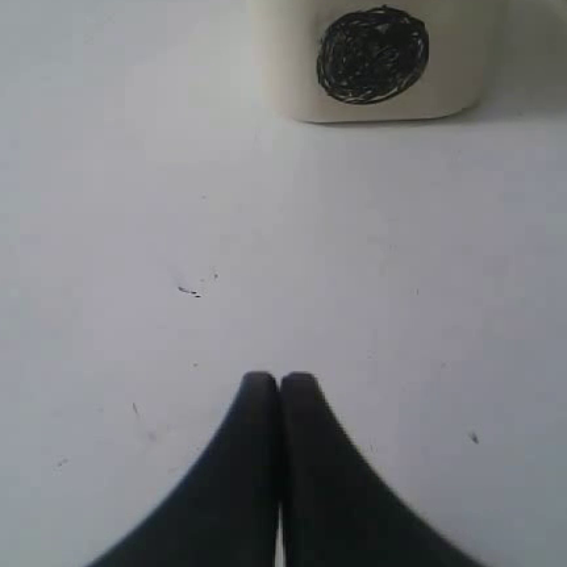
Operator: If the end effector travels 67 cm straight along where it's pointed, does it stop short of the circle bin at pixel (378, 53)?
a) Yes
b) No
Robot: b) No
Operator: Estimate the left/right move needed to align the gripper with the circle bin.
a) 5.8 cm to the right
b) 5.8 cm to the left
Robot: a) 5.8 cm to the right
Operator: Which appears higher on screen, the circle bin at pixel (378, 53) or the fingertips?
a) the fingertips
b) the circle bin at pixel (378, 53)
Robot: b) the circle bin at pixel (378, 53)
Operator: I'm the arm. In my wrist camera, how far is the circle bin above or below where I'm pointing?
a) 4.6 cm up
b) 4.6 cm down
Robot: a) 4.6 cm up
